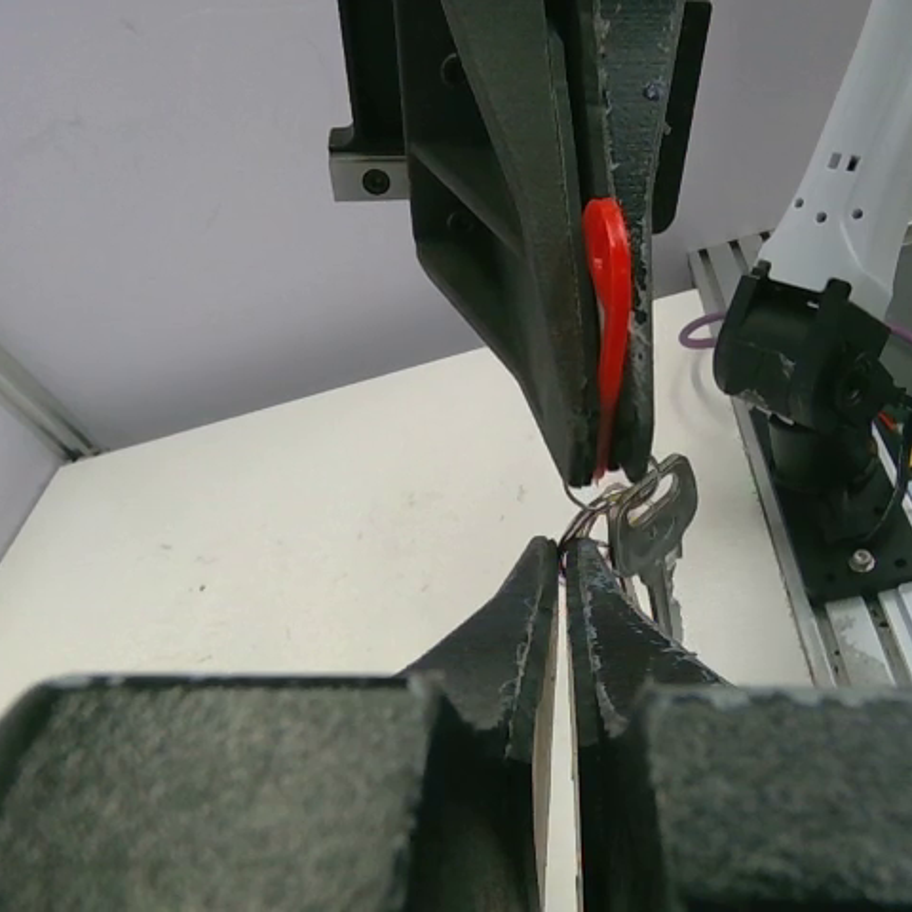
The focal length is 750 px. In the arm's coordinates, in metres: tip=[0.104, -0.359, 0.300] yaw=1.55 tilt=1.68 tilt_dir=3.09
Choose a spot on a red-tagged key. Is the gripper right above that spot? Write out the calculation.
Red-tagged key: at (607, 236)
Going straight down, the gripper lands: below the image
Gap right in the image ≈ 0.026 m
Gap up in the image ≈ 0.005 m
Image right, in the arm's axes = (cos(yaw), sin(yaw)) = (cos(1.55), sin(1.55)) = (0.021, 1.000)
Image up, in the arm's axes = (-sin(yaw), cos(yaw)) = (-1.000, 0.021)
Move = gap right * image right + gap up * image up = 0.026 * (0.021, 1.000) + 0.005 * (-1.000, 0.021) = (-0.004, 0.026) m
New position = tip + move = (0.104, -0.359) + (-0.004, 0.026) = (0.100, -0.333) m
Distance to move = sqrt((-0.004)^2 + 0.026^2) = 0.026 m
Lined up (within 0.02 m)? 0.026 >= 0.02, so no
